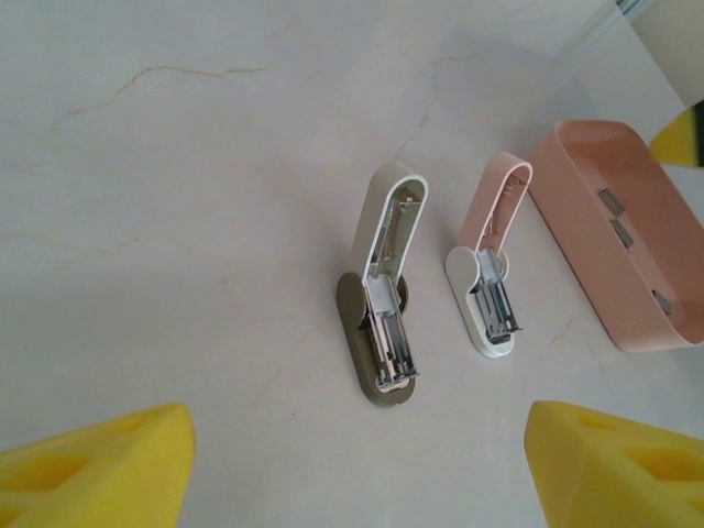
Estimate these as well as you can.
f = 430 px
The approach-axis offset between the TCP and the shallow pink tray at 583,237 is 0.215 m.
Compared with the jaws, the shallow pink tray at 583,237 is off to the right.
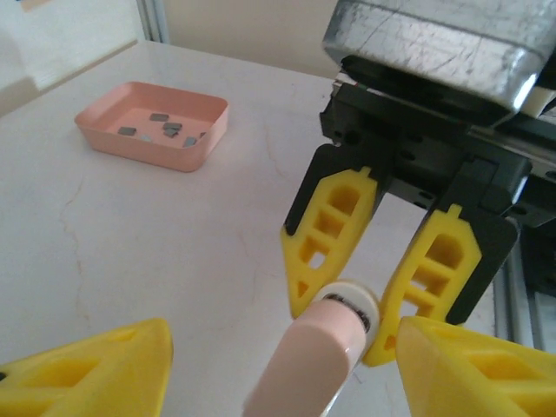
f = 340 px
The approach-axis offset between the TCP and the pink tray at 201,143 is 0.355 m.
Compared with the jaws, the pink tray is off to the left.
